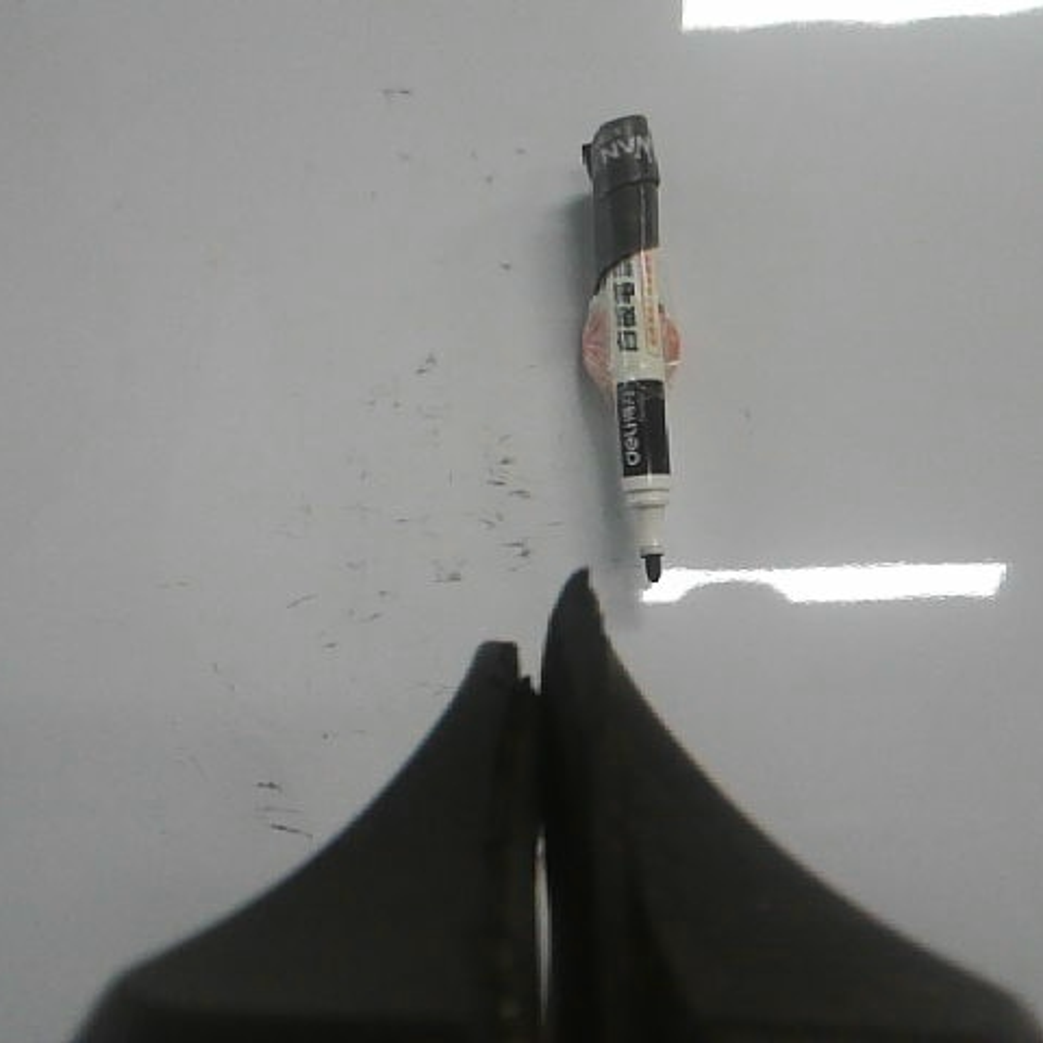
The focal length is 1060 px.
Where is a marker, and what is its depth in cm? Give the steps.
Position in the image: (631, 335)
Edge pixels: (630, 116), (630, 516)
Size in pixels = 516 - 116 = 400 px
Real size ≈ 11.8 cm
Distance = focal length · real size / size in pixels = 1060 · 11.8 / 400 = 31.3 cm
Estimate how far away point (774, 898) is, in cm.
7.1
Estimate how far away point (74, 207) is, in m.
0.347
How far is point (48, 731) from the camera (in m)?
0.320
